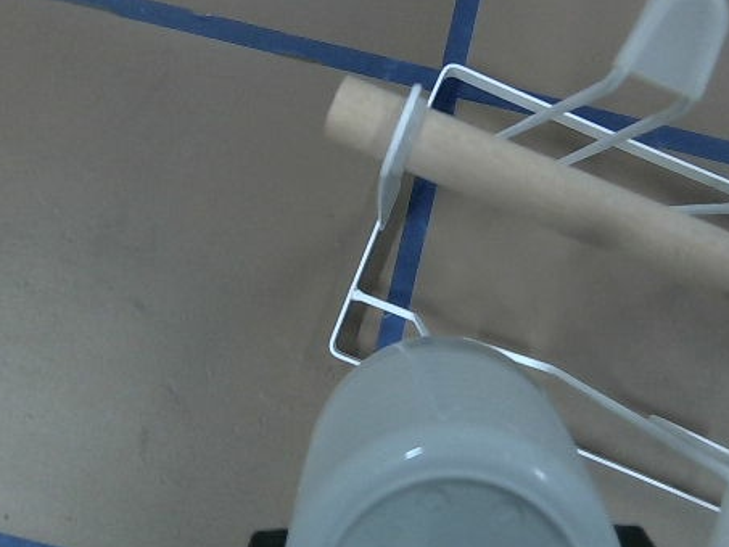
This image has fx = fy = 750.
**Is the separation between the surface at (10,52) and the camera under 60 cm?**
Yes

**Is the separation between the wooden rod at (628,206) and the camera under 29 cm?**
Yes

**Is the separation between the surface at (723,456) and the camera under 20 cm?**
No

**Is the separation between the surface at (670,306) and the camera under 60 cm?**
Yes

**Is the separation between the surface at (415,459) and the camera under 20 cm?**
Yes

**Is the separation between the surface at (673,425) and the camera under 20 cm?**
No

